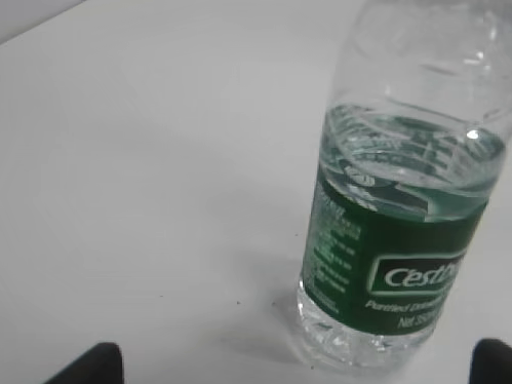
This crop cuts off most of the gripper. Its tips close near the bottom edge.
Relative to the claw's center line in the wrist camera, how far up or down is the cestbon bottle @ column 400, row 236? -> Up 0.6 inches
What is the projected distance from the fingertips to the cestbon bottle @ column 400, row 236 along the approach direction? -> 2.0 inches
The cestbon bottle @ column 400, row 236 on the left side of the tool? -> No
